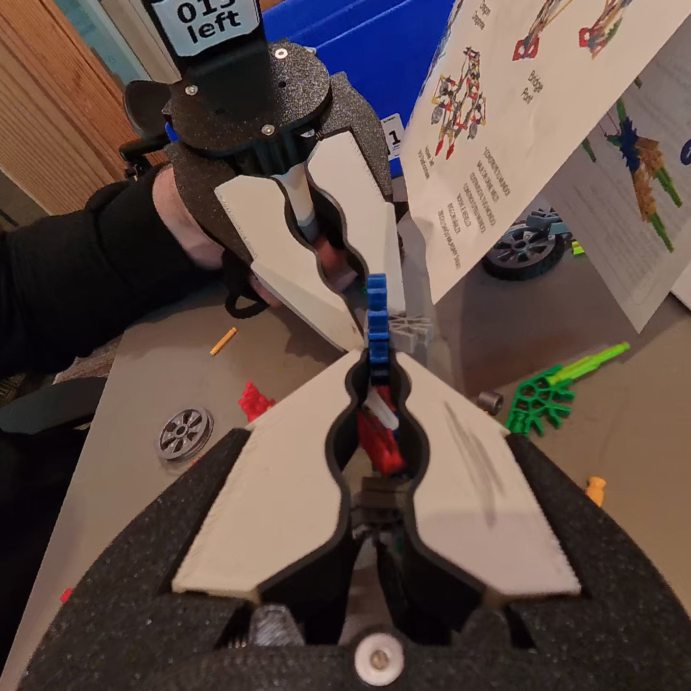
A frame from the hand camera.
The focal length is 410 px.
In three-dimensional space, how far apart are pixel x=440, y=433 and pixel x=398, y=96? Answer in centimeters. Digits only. 29.6
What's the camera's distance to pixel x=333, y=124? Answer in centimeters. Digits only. 19.7
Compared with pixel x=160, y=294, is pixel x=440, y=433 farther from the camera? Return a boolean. false
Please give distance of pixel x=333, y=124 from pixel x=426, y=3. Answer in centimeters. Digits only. 14.4
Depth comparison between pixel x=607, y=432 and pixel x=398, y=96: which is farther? pixel x=398, y=96
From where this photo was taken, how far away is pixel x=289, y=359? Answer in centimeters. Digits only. 27.2
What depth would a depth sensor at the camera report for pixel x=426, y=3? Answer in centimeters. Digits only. 27.4
